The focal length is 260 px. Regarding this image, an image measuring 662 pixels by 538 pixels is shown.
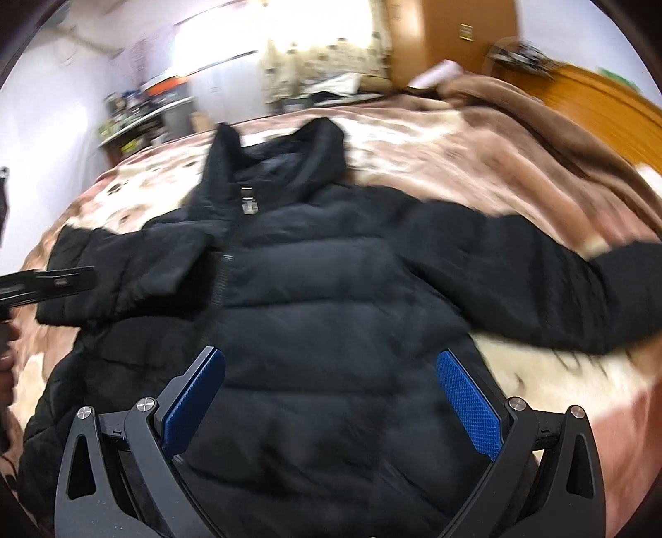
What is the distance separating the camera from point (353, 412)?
14.7cm

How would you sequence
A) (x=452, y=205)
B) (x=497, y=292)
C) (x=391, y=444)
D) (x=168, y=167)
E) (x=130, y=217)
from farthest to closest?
1. (x=168, y=167)
2. (x=130, y=217)
3. (x=452, y=205)
4. (x=497, y=292)
5. (x=391, y=444)

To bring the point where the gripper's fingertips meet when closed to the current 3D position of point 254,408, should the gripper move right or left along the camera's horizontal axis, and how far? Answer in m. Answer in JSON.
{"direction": "left", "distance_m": 0.054}

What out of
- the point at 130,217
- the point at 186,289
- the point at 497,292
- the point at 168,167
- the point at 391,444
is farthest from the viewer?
the point at 168,167

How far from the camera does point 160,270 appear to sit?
236mm

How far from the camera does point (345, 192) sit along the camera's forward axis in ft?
1.076

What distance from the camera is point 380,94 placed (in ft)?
4.225

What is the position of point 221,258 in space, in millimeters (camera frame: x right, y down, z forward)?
(-124, -22, 274)

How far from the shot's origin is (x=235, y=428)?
0.145 m

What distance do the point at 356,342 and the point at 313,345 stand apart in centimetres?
3.2

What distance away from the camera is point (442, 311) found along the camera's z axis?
0.656 feet

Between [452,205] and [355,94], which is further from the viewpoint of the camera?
[355,94]

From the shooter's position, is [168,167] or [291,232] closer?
[291,232]

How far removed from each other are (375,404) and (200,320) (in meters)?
0.175

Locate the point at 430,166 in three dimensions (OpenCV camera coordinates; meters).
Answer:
(0.189, -0.212, 0.426)

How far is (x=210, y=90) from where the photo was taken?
1397 mm

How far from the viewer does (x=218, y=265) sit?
0.879 ft

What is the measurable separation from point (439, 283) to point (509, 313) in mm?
74

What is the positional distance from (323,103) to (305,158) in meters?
1.301

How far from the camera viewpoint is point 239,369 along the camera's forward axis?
18.3 centimetres

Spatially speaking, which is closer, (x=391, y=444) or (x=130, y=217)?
(x=391, y=444)

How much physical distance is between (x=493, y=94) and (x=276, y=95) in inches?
59.58

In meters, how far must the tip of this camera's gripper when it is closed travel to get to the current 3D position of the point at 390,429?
0.069

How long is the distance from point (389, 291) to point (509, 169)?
0.374 meters

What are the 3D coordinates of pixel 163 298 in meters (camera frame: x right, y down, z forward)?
(-0.166, 0.021, 0.216)

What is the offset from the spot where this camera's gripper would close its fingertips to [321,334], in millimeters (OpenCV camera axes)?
(-8, 7, 65)

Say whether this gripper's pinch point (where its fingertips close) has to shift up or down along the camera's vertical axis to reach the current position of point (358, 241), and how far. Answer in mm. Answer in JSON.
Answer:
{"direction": "up", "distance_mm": 75}
